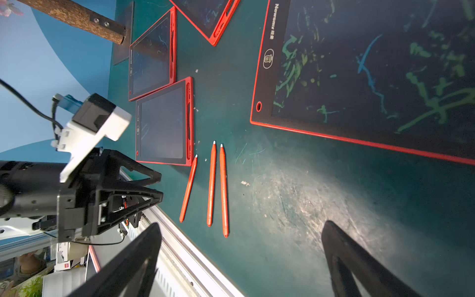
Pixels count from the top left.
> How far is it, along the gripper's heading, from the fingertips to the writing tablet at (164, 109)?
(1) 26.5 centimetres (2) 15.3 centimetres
1
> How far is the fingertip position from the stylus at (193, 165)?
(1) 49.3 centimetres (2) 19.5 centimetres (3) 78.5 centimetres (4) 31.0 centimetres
2
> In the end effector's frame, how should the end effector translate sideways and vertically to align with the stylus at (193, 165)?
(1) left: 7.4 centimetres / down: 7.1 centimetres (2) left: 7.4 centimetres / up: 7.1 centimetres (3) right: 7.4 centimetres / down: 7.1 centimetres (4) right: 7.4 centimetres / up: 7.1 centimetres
1
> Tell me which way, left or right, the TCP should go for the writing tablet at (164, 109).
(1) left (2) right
1
